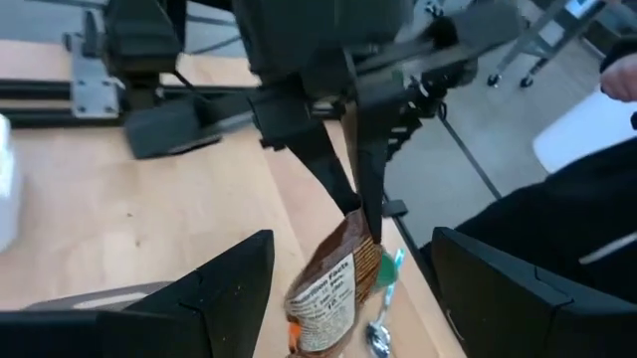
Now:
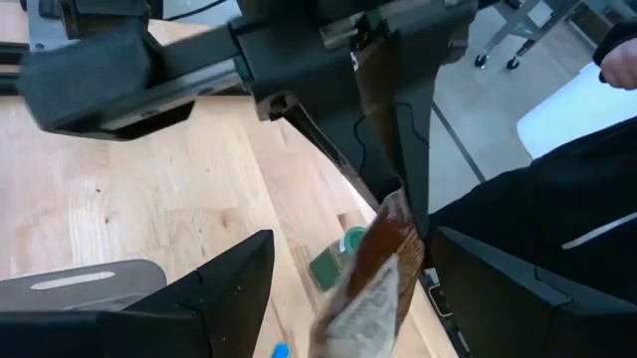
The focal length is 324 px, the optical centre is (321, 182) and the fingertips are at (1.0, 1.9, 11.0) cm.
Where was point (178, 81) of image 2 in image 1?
[216, 124]
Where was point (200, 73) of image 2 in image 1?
[229, 120]
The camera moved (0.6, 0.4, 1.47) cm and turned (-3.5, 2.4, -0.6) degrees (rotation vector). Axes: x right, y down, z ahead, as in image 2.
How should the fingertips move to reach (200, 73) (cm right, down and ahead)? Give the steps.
Match in image 1: (229, 120)
Lens distortion: small
Corrected for the turn = (229, 120) rotated by (3.5, -2.4, 0.6) degrees = (214, 97)
Disparity in y = 97 - 73 = 24 px
Pixels from centre = 97 - 182 = -85 px
Depth = (focal length * move down - pixels from centre * move ahead) / disparity = (324 * 0.4 - (-85) * 1.47) / 24 = (129.6 - (-124.95)) / 24 = 254.55 / 24 = 10.6 cm
Right of the camera = (x - centre x) * depth / focal length = (200 - 321) * 10.6 / 324 = -4.0 cm
Down from the camera = (y - centre y) * depth / focal length = (73 - 182) * 10.6 / 324 = -3.6 cm
From the fingertips = (right, down, depth) - fingertips = (-4.0, -3.6, 10.6) - (1.0, 1.9, 11.0) = (-5.0, -5.5, -0.4) cm
Is that point where the fingertips would close? no
